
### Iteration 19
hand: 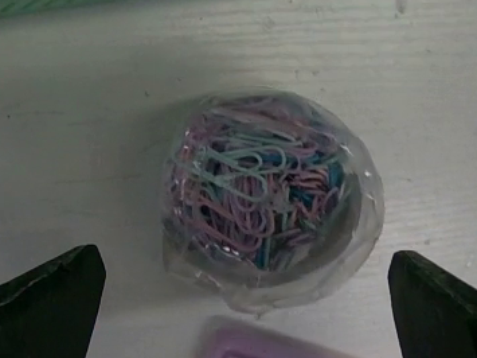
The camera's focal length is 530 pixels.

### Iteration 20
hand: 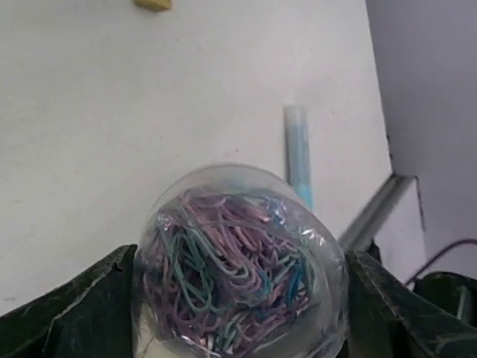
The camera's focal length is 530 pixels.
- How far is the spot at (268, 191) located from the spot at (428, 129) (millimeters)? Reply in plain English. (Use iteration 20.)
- About 670 millimetres apart.
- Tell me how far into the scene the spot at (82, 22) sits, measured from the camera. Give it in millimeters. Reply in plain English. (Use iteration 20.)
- It's 298 millimetres away.
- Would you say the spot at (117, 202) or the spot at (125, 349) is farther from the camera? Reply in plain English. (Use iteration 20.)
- I think the spot at (117, 202).
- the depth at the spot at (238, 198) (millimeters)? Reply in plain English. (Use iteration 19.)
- Estimated at 137 millimetres.
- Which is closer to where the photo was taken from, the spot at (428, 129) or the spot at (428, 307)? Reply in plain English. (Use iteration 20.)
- The spot at (428, 307) sits closer.
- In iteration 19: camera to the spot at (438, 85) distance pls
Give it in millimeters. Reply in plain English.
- Looks like 180 millimetres.
